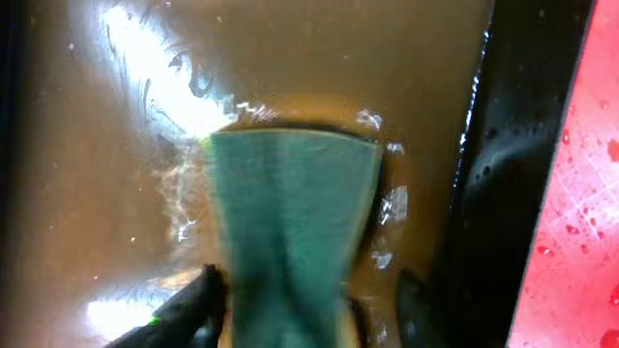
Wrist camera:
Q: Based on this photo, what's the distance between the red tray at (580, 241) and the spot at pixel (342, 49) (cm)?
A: They're about 11.4 centimeters apart.
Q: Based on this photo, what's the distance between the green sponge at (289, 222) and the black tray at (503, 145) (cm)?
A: They're about 6.7 centimeters apart.
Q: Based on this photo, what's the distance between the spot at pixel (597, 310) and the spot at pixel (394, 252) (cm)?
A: They're about 8.4 centimeters apart.
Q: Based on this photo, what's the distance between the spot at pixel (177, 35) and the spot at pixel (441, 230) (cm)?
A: They're about 11.8 centimeters apart.
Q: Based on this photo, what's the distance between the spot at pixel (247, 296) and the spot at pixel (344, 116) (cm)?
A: They're about 6.9 centimeters apart.
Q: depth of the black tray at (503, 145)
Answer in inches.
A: Looks like 3.6 inches.
